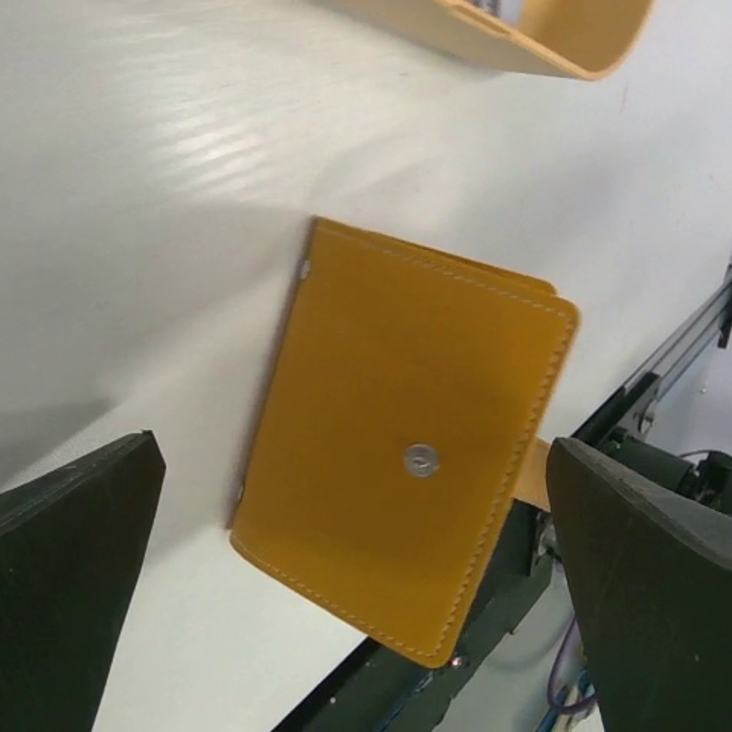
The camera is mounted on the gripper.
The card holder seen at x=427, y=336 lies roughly 42 millimeters from the fingertips.
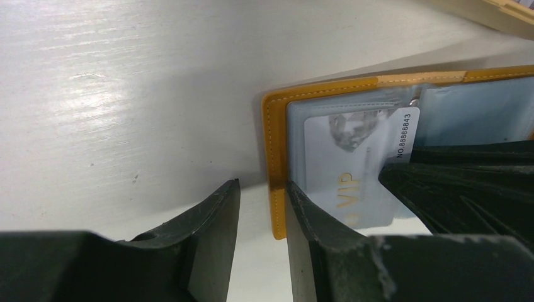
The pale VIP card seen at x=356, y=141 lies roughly 55 millimeters from the fingertips.
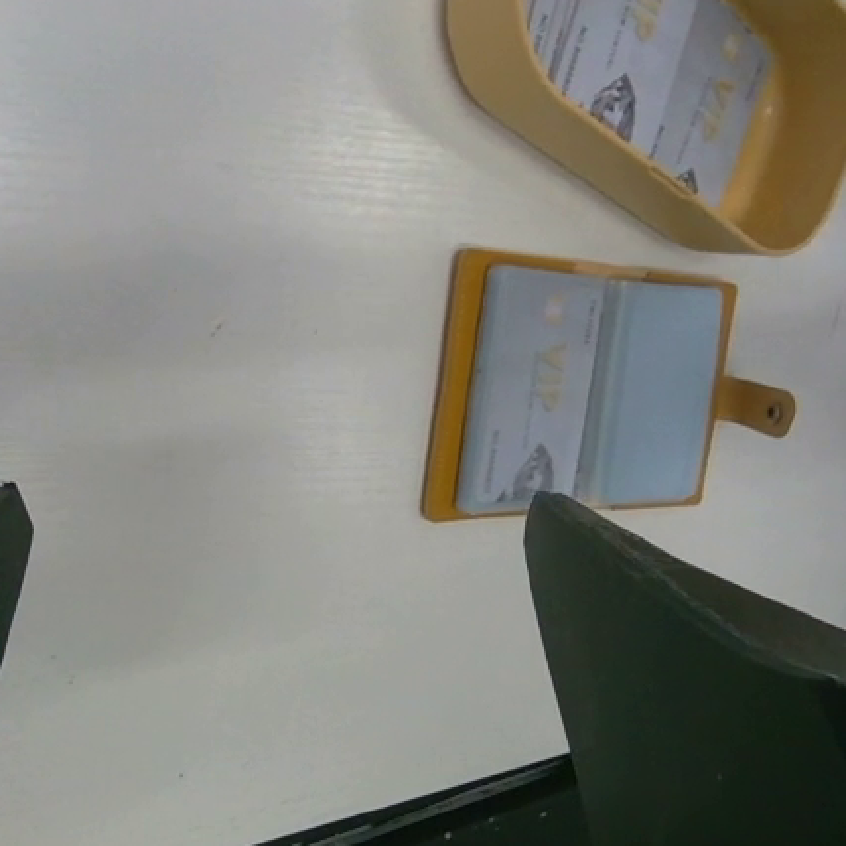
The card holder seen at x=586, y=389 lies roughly 229 millimeters from the fingertips.
